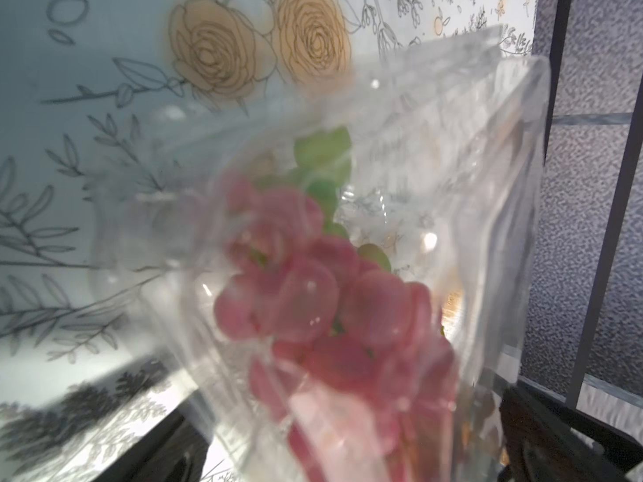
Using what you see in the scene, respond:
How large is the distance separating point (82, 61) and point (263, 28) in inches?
2.09

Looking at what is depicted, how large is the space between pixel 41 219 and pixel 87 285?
0.062 ft

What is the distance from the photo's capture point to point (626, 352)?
32.2cm

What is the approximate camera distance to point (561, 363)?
38.3 centimetres

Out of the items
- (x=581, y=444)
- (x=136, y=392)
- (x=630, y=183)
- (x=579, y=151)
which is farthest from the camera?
(x=579, y=151)

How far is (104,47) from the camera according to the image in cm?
8.0

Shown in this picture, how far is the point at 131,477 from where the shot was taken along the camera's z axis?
6.8 centimetres

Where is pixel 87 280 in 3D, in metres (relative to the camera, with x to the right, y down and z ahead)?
(-0.063, 0.010, 0.089)

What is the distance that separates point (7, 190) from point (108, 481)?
0.06 metres

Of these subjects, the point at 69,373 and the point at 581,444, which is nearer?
the point at 581,444

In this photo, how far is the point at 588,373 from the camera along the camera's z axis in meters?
0.36

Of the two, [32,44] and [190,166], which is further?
[190,166]

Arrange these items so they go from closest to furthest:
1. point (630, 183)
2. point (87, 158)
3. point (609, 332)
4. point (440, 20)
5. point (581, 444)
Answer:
point (581, 444)
point (87, 158)
point (440, 20)
point (630, 183)
point (609, 332)

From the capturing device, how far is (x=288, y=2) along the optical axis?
0.11 meters

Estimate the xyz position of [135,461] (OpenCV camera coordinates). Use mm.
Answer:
(-40, 45, 71)

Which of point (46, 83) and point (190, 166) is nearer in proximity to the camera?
point (46, 83)

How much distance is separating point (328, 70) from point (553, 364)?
482 millimetres

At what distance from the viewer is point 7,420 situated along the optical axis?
3.36 inches

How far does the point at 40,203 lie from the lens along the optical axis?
0.08 metres

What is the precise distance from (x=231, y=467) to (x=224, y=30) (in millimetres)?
159

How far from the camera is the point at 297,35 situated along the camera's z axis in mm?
112

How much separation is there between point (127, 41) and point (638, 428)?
57.9cm

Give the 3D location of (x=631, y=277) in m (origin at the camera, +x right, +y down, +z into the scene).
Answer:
(0.353, 0.039, 0.301)
